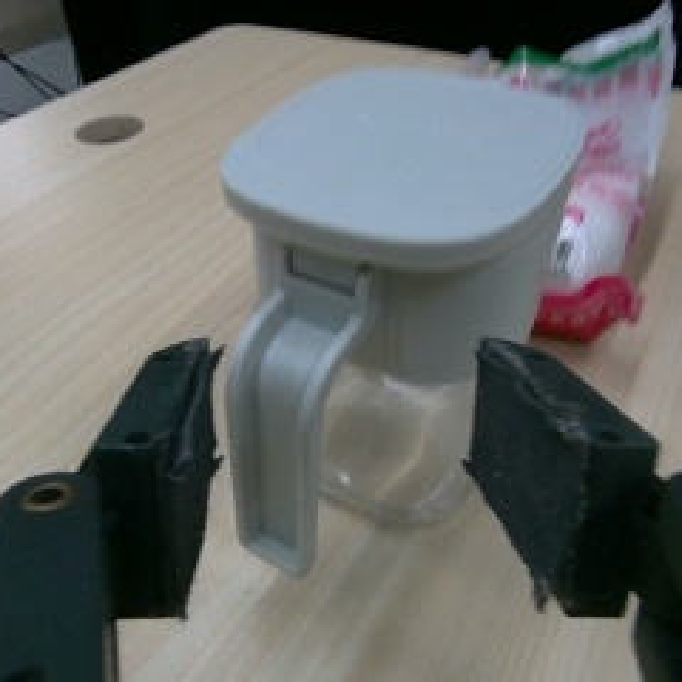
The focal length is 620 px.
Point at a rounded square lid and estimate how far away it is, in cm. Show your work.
Position in the image: (399, 171)
Edge pixels: (239, 136), (549, 192)
Apparent span = sqrt((549 - 239)**2 + (192 - 136)**2) = 315 px
True span ~ 7.3 cm
Depth = focal length * true span / apparent span = 620 * 7.3 / 315 = 14.4 cm
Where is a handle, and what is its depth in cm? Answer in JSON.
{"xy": [319, 311], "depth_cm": 13.2}
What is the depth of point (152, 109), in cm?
46.9
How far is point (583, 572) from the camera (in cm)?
7.5
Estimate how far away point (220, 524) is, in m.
0.202
